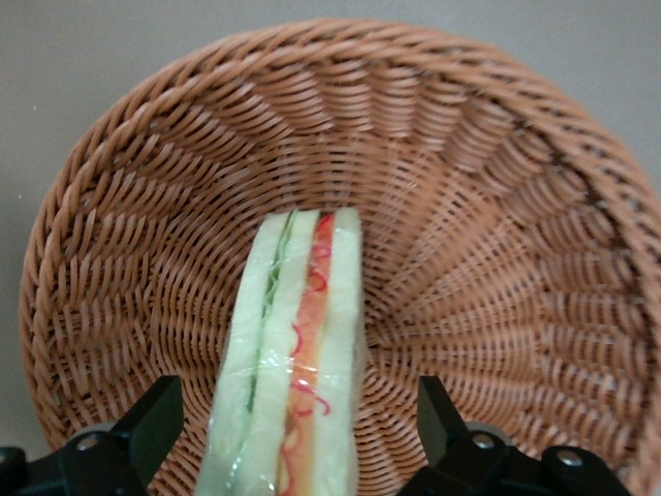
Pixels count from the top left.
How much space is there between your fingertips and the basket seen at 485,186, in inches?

approx. 4.8 inches

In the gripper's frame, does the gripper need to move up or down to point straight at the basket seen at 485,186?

up

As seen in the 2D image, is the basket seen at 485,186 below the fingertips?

no

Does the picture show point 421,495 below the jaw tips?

yes

